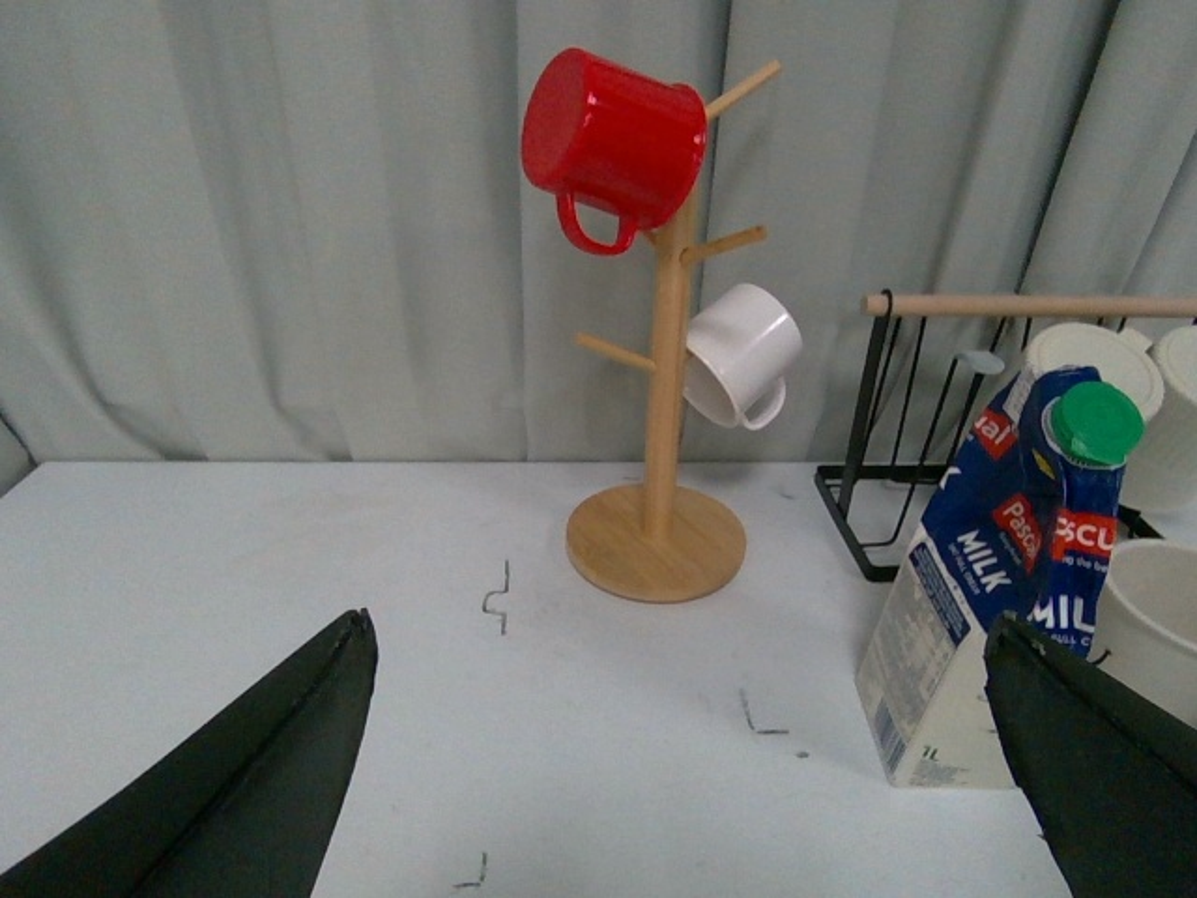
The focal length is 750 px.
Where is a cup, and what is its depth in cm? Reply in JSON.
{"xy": [741, 341], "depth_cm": 45.2}
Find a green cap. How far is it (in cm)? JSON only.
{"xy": [1095, 416], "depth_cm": 26.7}
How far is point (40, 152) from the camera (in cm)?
44.9
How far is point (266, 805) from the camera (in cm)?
7.4
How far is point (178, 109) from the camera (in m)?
0.427
